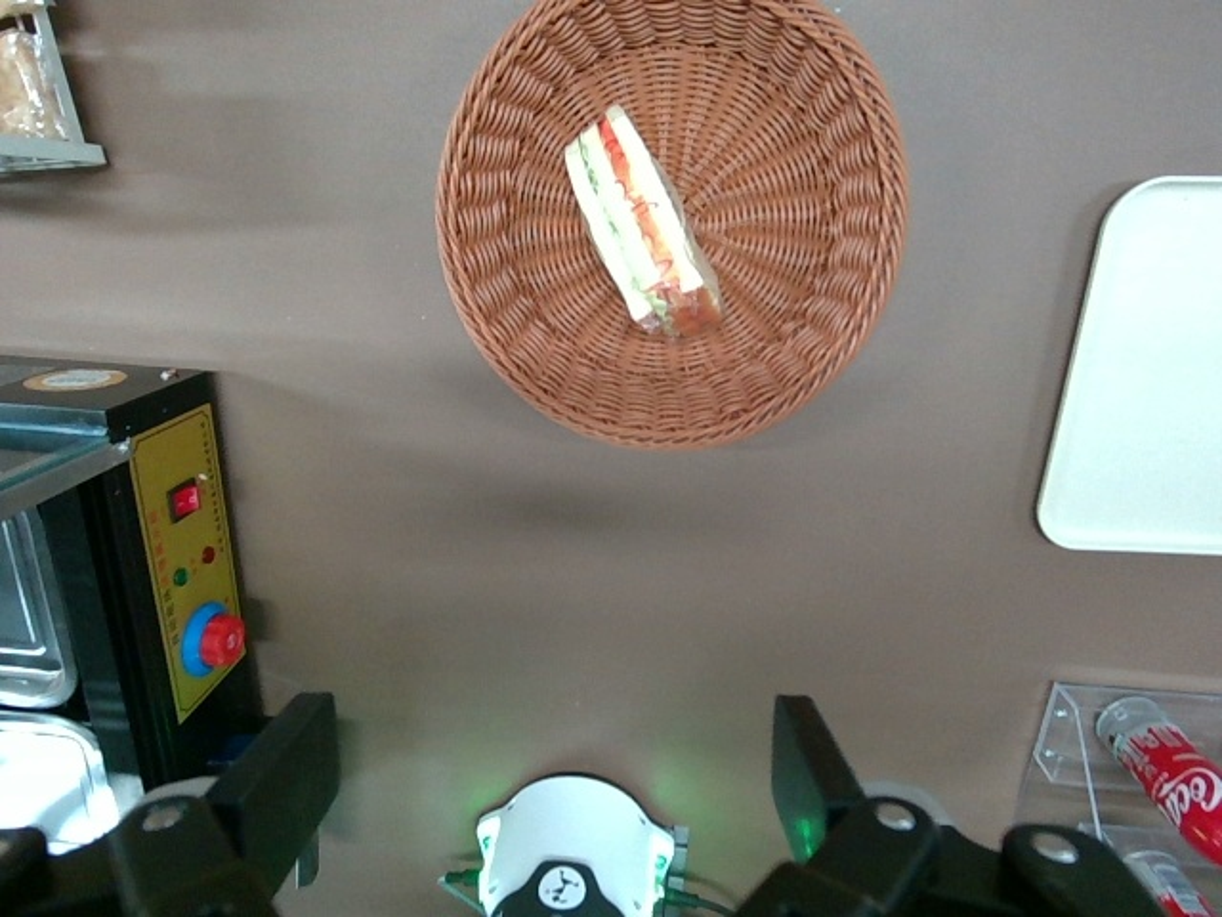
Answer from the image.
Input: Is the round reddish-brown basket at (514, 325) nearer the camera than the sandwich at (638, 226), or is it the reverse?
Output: That would be the sandwich.
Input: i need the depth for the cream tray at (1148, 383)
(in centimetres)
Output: 52.7 centimetres or so.
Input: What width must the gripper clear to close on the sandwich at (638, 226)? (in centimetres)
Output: Something like 5.4 centimetres.
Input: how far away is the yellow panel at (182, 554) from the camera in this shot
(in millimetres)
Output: Depth: 559 millimetres.
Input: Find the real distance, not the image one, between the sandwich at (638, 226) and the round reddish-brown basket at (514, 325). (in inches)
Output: My estimate is 5.4 inches.
